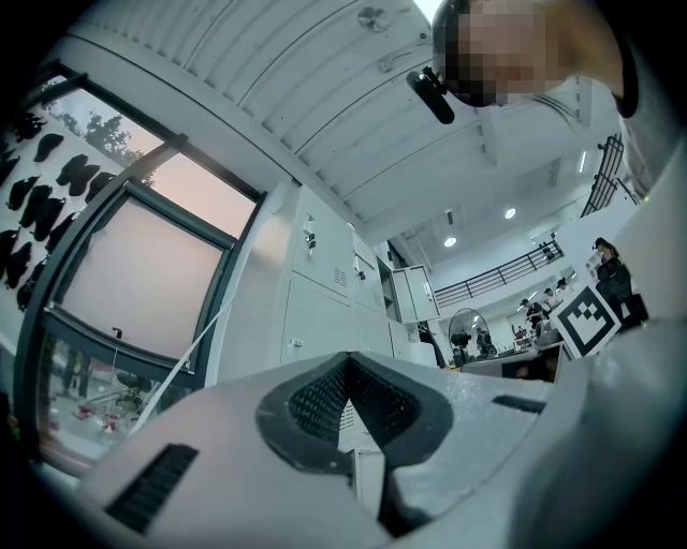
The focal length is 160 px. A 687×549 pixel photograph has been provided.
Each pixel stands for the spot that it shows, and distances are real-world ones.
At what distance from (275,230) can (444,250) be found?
7.241m

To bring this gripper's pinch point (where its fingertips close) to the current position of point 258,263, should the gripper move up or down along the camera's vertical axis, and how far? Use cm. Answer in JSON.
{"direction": "up", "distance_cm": 8.9}

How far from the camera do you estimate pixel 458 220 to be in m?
4.784

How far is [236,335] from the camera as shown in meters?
0.441

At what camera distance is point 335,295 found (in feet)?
1.783

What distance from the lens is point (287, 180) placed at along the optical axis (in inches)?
53.63

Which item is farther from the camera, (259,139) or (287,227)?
(259,139)

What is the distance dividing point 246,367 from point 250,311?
0.162 metres

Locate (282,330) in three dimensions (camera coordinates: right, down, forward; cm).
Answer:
(-13.9, 13.1, 33.8)

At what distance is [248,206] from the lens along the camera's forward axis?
1329 mm

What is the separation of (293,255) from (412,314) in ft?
2.851

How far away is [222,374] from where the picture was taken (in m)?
0.410

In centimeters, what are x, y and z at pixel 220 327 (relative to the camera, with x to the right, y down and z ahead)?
(-61.9, 27.4, 66.8)

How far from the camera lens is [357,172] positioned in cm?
159.5

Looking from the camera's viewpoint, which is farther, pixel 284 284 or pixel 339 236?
pixel 339 236

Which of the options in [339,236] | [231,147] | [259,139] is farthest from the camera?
[259,139]

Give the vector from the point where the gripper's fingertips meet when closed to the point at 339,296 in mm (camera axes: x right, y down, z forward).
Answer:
(-26, 30, 451)

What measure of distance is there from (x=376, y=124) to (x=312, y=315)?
1.716m

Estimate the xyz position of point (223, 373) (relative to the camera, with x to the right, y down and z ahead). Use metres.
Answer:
(-0.398, 0.333, 0.407)

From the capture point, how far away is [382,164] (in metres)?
1.518

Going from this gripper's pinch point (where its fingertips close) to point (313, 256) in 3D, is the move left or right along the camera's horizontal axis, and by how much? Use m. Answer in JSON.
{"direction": "left", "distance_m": 0.111}

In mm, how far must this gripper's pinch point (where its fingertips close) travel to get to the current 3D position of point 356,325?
483

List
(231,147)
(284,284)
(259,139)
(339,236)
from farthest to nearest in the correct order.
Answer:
(259,139)
(231,147)
(339,236)
(284,284)

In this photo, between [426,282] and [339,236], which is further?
[426,282]

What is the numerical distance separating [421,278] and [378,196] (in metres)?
1.227

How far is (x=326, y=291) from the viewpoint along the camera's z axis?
515 millimetres

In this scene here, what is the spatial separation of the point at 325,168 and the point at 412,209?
1.119 meters
